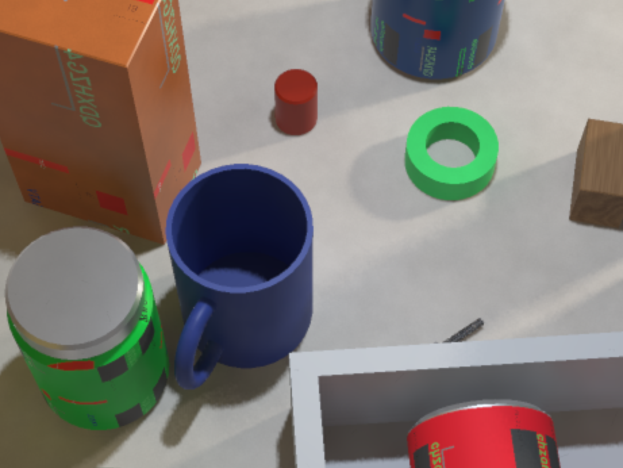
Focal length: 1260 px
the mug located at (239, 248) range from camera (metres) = 0.73
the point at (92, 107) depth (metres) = 0.63
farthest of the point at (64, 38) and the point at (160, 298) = point at (160, 298)
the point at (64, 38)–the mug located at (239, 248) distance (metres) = 0.18
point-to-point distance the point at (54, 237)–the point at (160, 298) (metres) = 0.12
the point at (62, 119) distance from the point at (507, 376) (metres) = 0.26
